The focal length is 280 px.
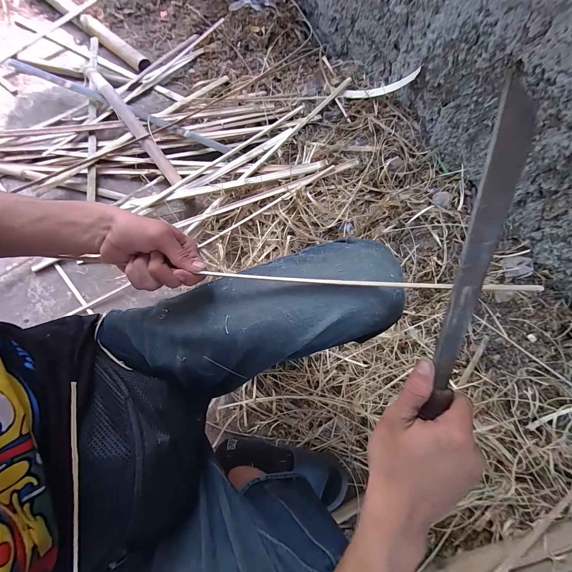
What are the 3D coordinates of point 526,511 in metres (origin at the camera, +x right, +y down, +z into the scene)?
(0.562, 0.526, 0.644)

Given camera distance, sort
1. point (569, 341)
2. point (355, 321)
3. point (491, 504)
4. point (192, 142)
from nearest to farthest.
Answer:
point (355, 321), point (491, 504), point (569, 341), point (192, 142)

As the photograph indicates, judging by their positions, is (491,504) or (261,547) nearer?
(261,547)

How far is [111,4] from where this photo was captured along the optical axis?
1283 millimetres

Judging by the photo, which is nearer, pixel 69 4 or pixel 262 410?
pixel 262 410

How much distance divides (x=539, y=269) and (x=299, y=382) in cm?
74.3

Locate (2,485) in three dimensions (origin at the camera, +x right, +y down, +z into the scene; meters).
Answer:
(-0.242, 0.171, 0.236)

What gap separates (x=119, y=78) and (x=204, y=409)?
1317 millimetres

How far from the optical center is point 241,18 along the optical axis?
112.6 cm

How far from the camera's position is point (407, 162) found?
891mm

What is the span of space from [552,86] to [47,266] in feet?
4.384

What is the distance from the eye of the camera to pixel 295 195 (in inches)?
33.84

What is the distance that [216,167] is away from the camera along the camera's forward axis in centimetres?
91.8

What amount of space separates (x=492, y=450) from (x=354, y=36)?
1384 millimetres

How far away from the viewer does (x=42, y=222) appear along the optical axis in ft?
1.035

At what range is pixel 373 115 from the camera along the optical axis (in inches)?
36.48

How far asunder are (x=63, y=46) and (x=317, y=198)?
1324mm

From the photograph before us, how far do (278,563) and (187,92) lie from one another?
137.6 cm

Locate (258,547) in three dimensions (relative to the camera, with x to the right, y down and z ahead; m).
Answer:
(-0.032, 0.307, 0.325)

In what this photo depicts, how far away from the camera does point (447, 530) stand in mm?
638

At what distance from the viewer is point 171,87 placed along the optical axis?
1.098 meters

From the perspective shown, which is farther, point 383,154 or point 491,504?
point 383,154

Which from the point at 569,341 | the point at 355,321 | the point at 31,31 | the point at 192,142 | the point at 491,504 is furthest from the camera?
the point at 31,31
